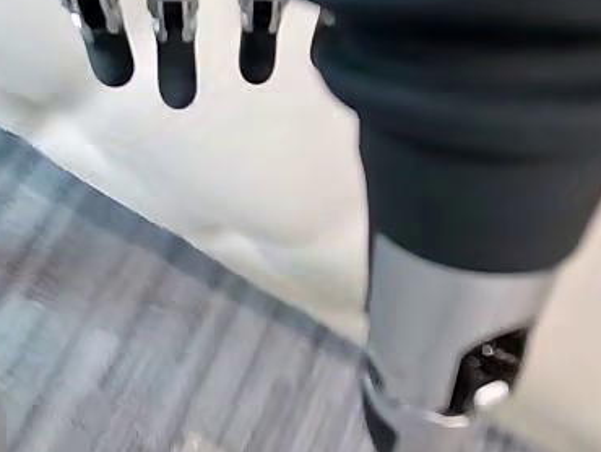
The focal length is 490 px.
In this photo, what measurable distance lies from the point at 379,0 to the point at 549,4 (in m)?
0.02

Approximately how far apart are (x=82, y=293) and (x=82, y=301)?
0.035 ft

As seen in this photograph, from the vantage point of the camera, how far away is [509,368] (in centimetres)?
6.8

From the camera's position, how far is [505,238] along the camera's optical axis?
0.227ft

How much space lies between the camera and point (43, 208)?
597 millimetres

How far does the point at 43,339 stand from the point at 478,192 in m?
0.66

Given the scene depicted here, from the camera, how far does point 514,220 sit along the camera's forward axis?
68 millimetres

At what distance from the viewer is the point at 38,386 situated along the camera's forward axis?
1.967 ft

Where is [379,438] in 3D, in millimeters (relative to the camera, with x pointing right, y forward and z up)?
(12, 85, -34)

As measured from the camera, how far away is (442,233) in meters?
0.07

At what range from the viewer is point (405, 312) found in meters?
0.07

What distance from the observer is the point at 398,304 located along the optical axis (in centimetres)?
7.3

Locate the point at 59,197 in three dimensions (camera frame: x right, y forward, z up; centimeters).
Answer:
(-31.7, 60.9, 3.7)

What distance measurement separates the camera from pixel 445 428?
75 millimetres

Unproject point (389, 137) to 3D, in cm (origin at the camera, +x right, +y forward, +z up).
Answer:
(1.2, 7.0, 1.2)
